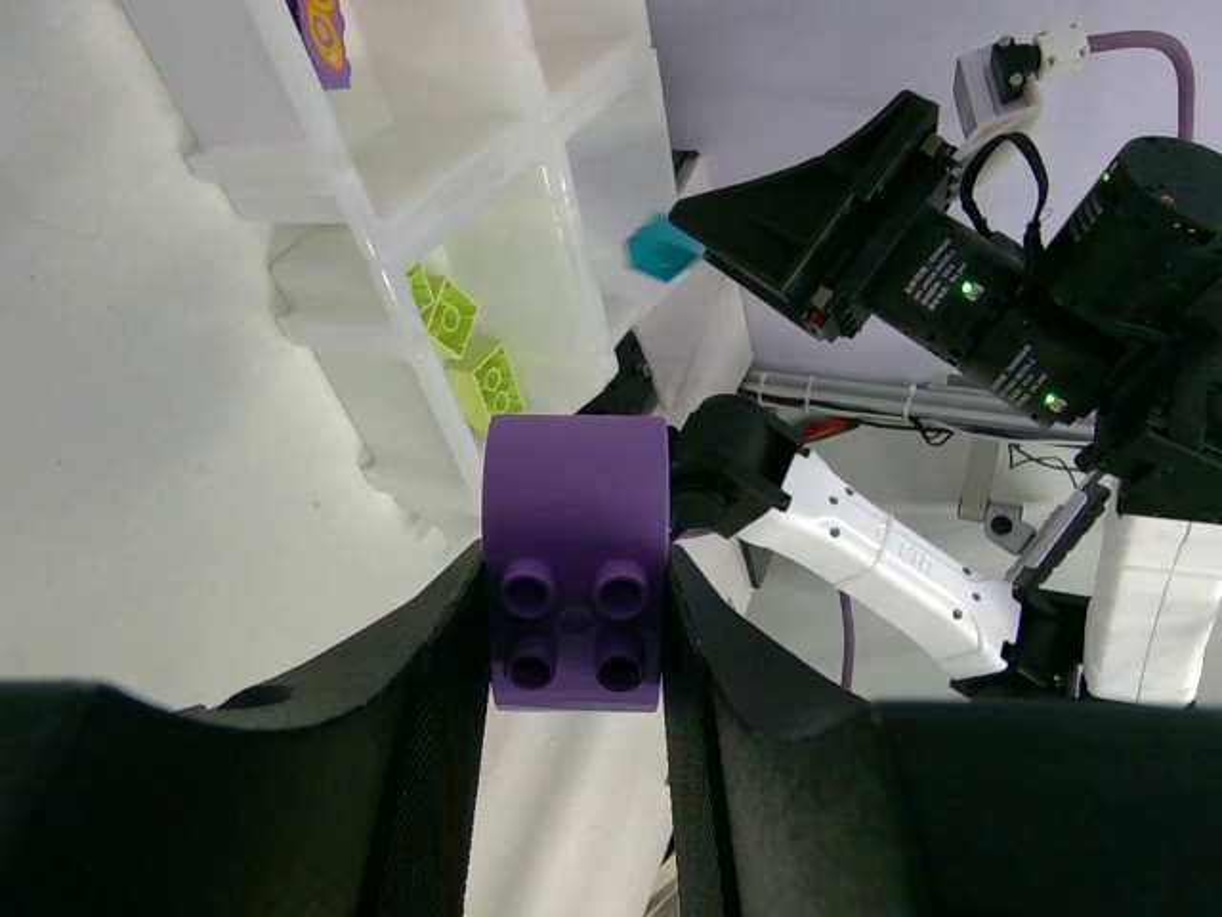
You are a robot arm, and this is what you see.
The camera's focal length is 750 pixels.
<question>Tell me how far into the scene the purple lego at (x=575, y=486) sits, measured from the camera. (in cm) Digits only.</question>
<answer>12.1</answer>
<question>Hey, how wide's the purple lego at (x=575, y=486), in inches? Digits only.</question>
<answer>1.2</answer>
